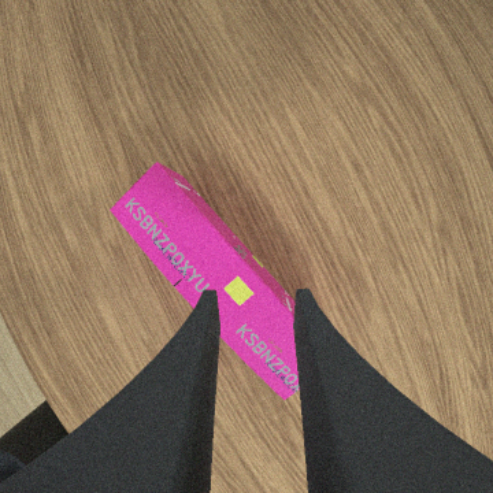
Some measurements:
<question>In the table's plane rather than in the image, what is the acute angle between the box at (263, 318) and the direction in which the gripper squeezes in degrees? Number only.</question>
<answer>49</answer>
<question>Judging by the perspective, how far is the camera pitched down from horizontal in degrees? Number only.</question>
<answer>85</answer>
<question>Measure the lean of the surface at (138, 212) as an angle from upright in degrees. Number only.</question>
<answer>90</answer>
